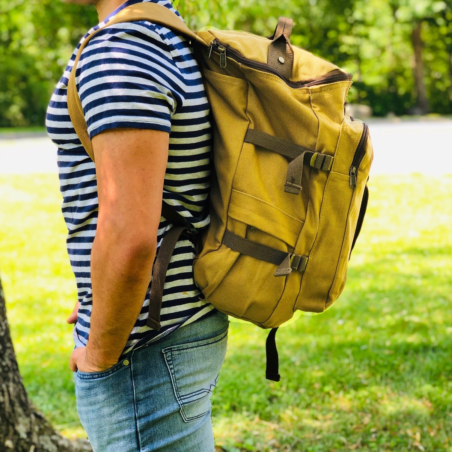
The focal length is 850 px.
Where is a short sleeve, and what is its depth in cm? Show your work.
Location: (128, 79)
Edges: (119, 23), (136, 127)
Apparent size = sqrt((136 - 119)^2 + (127 - 23)^2) = 105 px
Real size ≈ 17.7 cm
Distance from the camera = focal length * real size / apparent size = 850 * 17.7 / 105 = 143.3 cm
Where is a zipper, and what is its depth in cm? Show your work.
Location: (271, 70)
Edges: (209, 51), (349, 81)
Apparent size = sqrt((349 - 209)^2 + (81 - 51)^2) = 143 px
Real size ≈ 26.1 cm
Distance from the camera = focal length * real size / apparent size = 850 * 26.1 / 143 = 155.1 cm
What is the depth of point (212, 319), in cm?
166.7
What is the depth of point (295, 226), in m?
1.607
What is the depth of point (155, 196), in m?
1.448
